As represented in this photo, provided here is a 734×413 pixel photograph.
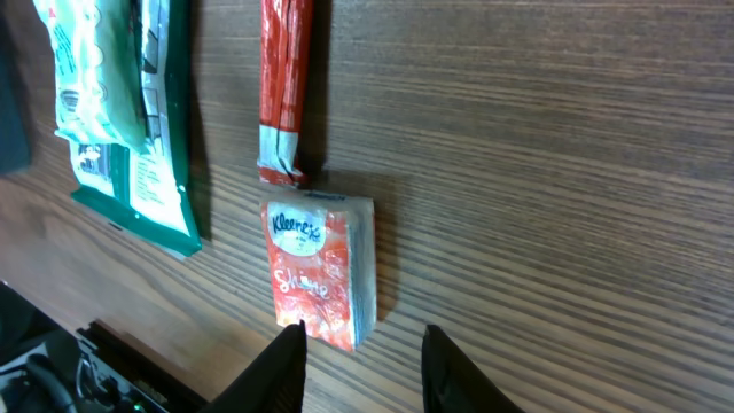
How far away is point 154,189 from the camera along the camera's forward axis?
24.9 centimetres

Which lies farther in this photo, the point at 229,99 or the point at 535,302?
the point at 229,99

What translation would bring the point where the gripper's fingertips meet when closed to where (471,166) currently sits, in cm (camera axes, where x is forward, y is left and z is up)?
(5.6, -4.4, 5.1)

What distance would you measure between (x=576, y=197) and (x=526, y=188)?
0.02 metres

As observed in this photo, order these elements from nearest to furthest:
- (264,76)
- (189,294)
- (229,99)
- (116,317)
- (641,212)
1. (641,212)
2. (264,76)
3. (229,99)
4. (189,294)
5. (116,317)

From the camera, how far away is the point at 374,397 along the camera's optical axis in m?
0.22

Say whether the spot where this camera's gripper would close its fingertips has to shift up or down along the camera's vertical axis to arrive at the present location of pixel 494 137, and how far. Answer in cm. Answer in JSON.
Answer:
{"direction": "up", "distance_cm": 6.1}

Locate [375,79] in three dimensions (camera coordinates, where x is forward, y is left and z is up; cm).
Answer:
(16.1, -0.5, 5.5)

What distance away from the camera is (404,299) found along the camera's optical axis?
0.19m

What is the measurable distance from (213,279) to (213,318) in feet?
0.12

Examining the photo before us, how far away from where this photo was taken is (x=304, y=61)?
0.17 m

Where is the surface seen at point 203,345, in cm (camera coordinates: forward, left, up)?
(31.0, 13.4, -11.7)

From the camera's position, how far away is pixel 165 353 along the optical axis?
0.35 m

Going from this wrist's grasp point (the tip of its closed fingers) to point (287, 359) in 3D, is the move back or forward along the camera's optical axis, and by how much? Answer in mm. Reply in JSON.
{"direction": "back", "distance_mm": 21}

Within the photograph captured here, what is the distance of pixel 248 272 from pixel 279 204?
0.09 metres

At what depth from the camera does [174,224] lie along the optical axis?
254 mm

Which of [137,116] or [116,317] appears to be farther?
[116,317]

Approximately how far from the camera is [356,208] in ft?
0.56

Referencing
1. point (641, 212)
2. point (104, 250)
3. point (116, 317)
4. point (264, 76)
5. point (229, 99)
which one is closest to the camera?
point (641, 212)

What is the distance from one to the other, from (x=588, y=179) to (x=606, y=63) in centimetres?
3.9

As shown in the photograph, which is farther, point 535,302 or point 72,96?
point 72,96

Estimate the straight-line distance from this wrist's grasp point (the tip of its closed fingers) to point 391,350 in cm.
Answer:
11.8

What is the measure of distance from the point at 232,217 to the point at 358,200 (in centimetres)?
10.3

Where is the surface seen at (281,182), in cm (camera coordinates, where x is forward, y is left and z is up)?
(20.0, 4.4, 1.2)

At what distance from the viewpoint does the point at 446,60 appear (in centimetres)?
14.4

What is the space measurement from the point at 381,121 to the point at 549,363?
0.13 m

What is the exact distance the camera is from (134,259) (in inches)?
12.90
